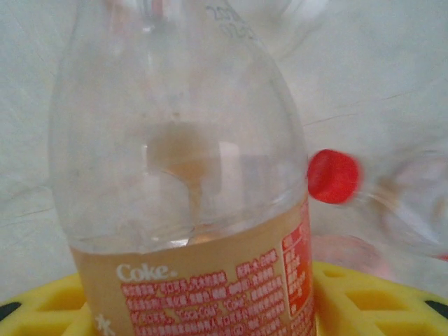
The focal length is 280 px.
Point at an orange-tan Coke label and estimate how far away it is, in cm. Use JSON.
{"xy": [241, 283], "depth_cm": 5.2}
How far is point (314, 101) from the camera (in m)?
0.185
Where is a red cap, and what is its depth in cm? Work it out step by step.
Pixel: (334, 173)
Opposite edges: (308, 171), (359, 184)
Span in pixels = √((359 - 308)² + (184 - 171)²) = 53 px
Real span ≈ 2.8 cm
Distance from the camera = focal length · real span / span in pixels = 280 · 2.8 / 53 = 14.8 cm
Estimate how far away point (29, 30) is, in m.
0.147
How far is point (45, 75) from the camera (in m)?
0.151
